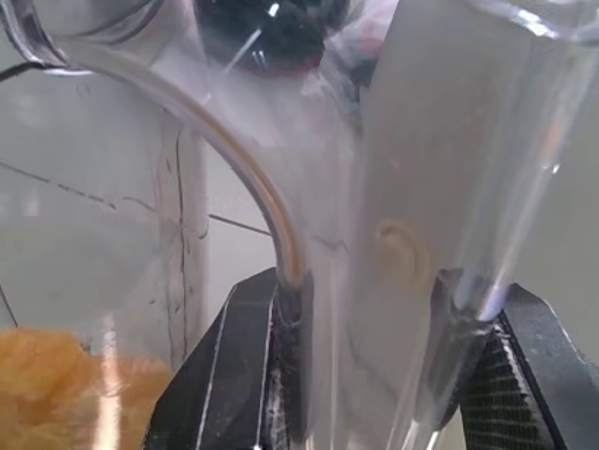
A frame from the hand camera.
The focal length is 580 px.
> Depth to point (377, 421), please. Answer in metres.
0.079 m
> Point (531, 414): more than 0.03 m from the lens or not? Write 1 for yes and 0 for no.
1
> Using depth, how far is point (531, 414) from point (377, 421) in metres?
0.023 m
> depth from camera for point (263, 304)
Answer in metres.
0.073 m
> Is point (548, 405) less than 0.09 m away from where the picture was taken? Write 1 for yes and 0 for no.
1
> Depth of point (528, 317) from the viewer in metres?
0.071 m
